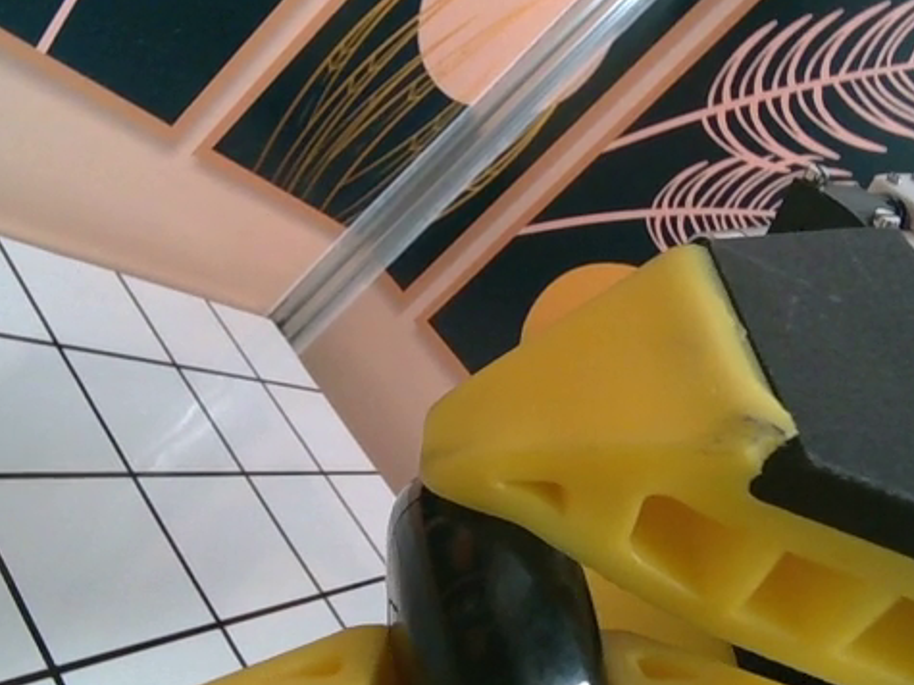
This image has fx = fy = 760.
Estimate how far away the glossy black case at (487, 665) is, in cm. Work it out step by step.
Actual span: about 2.0 cm
Edge pixels: (398, 673), (603, 657)
Span in pixels = sqrt((603 - 398)^2 + (673 - 657)^2) = 206 px
Depth = focal length * actual span / span in pixels = 760 * 2.0 / 206 = 7.4 cm
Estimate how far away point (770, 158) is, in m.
0.68
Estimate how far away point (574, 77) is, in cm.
75.2
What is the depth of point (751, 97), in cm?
69.3
